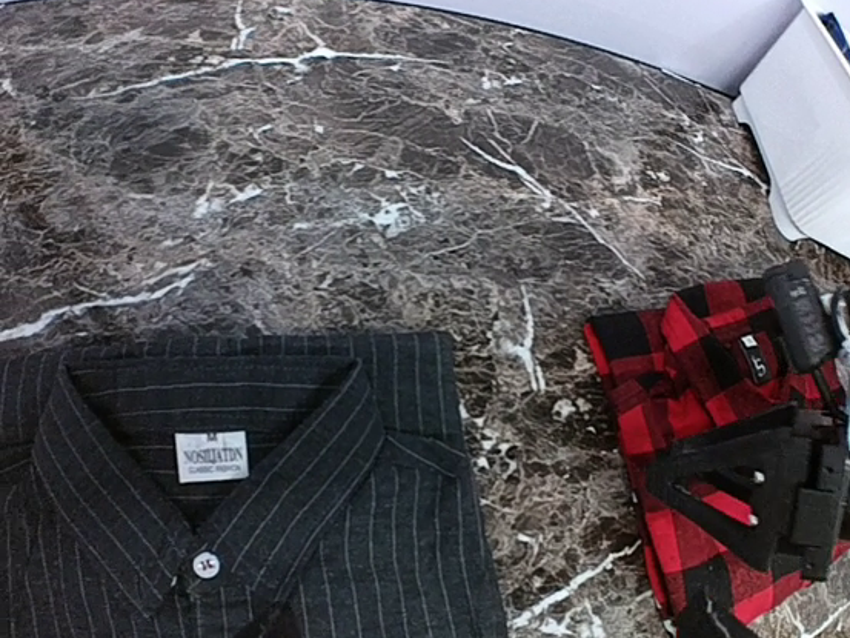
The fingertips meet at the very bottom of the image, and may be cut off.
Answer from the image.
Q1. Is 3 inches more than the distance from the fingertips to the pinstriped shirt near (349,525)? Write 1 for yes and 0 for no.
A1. 0

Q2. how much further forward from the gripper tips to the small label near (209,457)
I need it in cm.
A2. 11.0

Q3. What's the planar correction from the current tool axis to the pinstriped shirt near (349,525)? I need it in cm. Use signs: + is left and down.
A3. 6.2, 7.8

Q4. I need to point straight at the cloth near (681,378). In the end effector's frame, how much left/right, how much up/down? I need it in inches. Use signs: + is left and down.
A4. -5.1, 2.5

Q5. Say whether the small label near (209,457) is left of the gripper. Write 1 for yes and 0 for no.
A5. 1

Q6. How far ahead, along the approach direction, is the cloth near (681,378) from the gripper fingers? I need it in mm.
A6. 230

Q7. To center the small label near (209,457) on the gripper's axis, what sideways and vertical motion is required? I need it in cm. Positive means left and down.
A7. 12.2, 4.1

